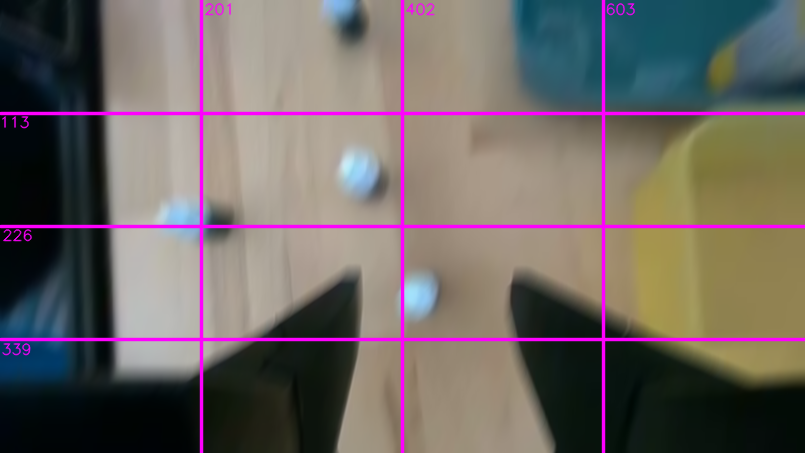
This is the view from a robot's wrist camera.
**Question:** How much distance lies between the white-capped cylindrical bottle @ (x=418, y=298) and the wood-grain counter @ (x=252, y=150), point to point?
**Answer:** 14.2 centimetres

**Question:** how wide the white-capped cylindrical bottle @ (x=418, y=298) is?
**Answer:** 1.9 centimetres

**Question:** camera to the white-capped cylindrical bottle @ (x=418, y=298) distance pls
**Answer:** 18.6 centimetres

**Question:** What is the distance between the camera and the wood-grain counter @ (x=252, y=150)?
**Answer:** 24.9 centimetres

